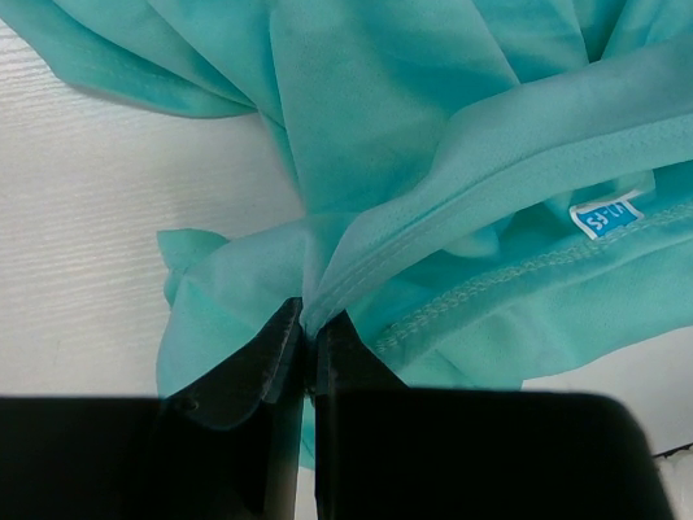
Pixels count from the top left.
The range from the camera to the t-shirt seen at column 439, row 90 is 19.6 centimeters.
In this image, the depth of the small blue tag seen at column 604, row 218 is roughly 18.3 centimeters.
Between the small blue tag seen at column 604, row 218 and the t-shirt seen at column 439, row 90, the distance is 7.7 centimeters.
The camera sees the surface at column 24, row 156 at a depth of 20.1 centimeters.
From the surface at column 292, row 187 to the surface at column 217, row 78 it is 5.6 centimeters.
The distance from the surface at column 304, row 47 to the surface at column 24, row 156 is 12.3 centimeters.
